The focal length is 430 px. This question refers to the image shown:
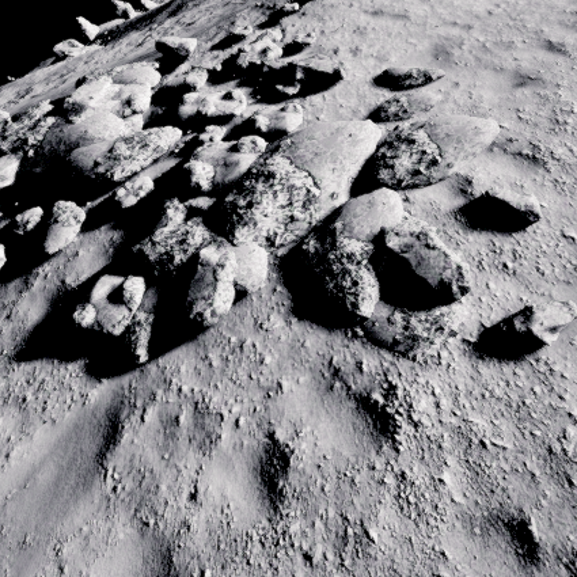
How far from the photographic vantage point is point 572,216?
479 centimetres

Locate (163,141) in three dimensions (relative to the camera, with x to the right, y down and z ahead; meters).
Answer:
(-2.15, -2.59, 7.68)

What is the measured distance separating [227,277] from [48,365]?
2.56 metres

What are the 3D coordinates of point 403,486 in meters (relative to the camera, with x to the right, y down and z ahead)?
(0.97, 1.62, 3.65)

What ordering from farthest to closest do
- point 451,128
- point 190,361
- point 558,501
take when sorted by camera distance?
point 451,128, point 190,361, point 558,501

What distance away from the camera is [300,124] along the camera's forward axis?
7435 millimetres

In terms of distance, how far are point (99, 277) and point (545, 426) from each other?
229 inches

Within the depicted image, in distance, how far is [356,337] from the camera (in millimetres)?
4594

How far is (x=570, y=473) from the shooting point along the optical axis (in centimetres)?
329

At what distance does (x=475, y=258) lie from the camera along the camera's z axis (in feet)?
15.7

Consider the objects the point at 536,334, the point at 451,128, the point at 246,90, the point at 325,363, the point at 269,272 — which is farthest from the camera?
the point at 246,90

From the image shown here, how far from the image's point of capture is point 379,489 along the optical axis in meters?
3.69

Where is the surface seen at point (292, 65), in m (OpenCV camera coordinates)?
(0.10, -4.41, 8.26)

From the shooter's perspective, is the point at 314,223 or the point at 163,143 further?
the point at 163,143

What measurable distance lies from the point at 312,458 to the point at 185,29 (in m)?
25.0

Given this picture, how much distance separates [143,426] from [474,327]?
142 inches

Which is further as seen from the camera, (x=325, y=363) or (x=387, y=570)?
(x=325, y=363)

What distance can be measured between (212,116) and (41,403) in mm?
5280

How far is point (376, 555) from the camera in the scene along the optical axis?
3445mm

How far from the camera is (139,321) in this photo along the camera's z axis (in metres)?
5.56

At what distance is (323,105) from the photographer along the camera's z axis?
7665mm

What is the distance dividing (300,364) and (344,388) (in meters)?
0.56
